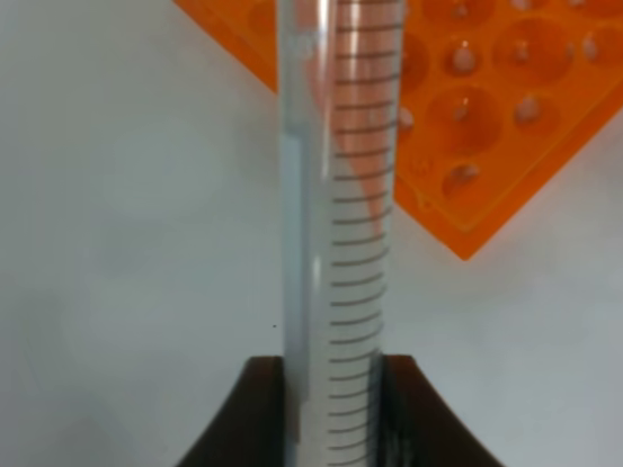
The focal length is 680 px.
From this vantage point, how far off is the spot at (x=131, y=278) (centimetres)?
About 32 cm.
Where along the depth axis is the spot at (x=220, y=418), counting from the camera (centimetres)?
About 9 cm.
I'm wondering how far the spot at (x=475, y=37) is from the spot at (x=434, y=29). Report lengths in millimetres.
About 17 mm.
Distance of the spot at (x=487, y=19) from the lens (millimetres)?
About 284 mm.
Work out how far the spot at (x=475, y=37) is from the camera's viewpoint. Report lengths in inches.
About 11 in.
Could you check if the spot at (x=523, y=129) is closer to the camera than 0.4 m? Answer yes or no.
Yes.
